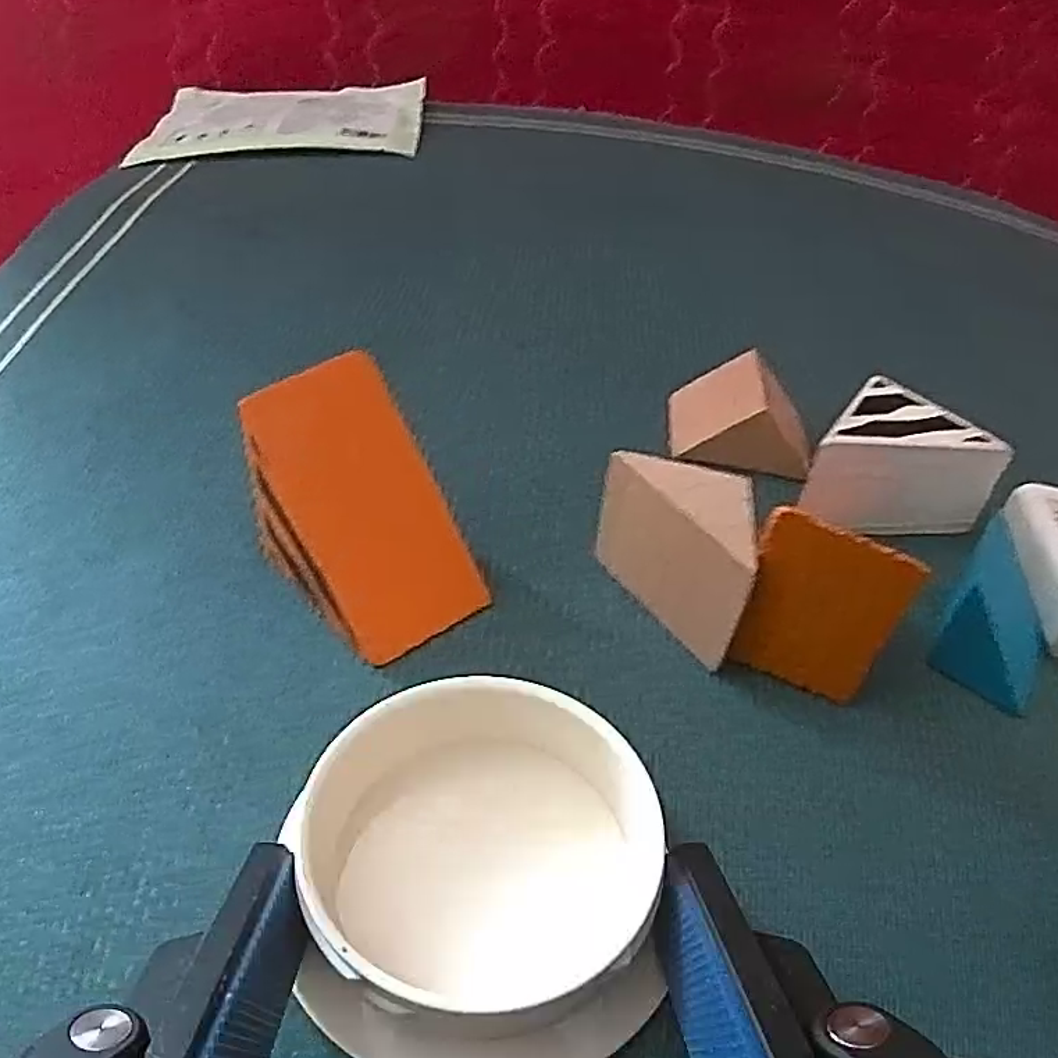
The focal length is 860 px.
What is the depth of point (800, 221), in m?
0.340
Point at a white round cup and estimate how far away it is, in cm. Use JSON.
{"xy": [480, 845], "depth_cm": 12.2}
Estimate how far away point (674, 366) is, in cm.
24.5
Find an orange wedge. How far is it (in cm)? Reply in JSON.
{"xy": [364, 505], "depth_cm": 16.4}
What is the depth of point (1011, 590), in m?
0.166
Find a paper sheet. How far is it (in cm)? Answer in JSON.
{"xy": [280, 124], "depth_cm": 36.5}
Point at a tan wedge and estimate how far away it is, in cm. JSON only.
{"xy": [674, 555], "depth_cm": 16.4}
